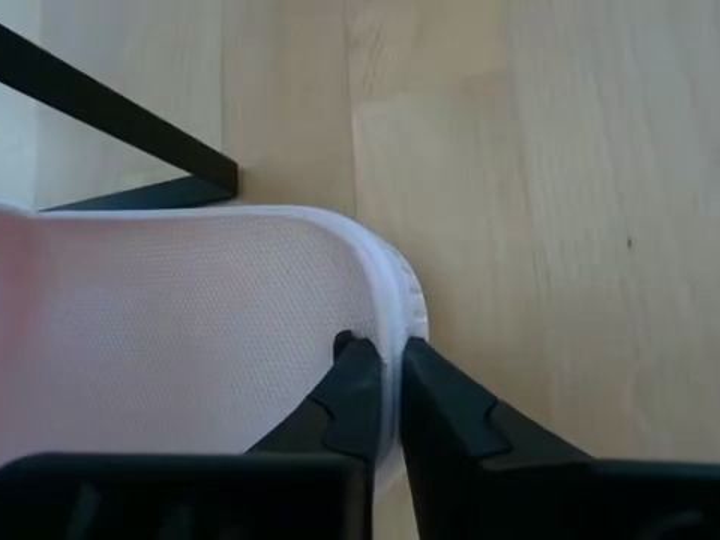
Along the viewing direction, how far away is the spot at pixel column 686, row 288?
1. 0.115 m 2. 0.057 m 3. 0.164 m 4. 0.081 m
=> 1. 0.115 m
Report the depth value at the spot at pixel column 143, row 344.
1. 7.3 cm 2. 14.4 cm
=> 2. 14.4 cm
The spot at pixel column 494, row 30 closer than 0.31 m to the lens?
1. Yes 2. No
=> 1. Yes
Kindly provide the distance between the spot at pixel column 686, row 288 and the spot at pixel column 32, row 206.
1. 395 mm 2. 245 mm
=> 2. 245 mm
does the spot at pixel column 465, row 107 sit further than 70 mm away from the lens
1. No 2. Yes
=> 2. Yes
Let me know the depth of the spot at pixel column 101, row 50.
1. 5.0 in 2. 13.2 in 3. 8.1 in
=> 3. 8.1 in
